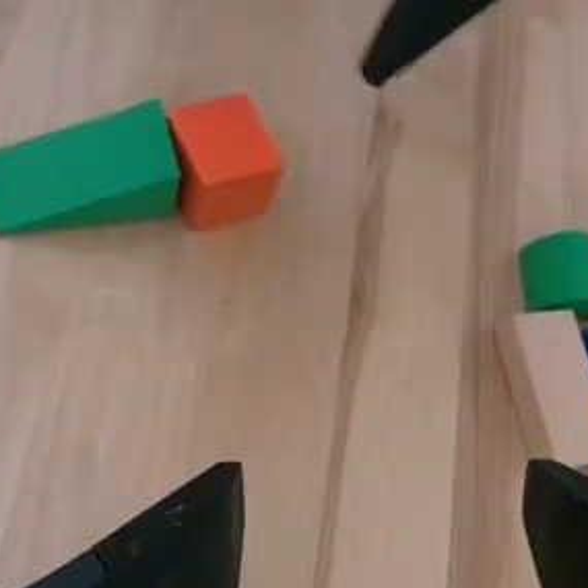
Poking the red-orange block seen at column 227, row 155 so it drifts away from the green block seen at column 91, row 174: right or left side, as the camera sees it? Left.
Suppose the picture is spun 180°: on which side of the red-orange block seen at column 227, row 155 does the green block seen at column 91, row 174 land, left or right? Right.
